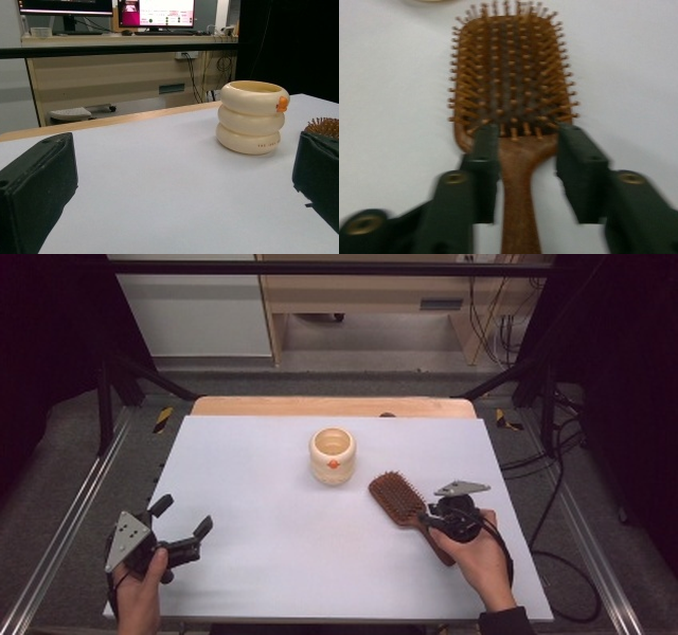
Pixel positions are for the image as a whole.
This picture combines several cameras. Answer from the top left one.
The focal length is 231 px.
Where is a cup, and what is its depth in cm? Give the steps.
Pixel: (252, 115)
Edge pixels: (217, 112), (284, 122)
Size in the image = √((284 − 217)² + (122 − 112)²) = 68 px
Real size ≈ 10.0 cm
Distance from the camera = focal length × real size / size in the image = 231 × 10.0 / 68 = 34.0 cm
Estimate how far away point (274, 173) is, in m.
0.317
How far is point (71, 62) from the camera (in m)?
1.356
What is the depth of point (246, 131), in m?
0.342
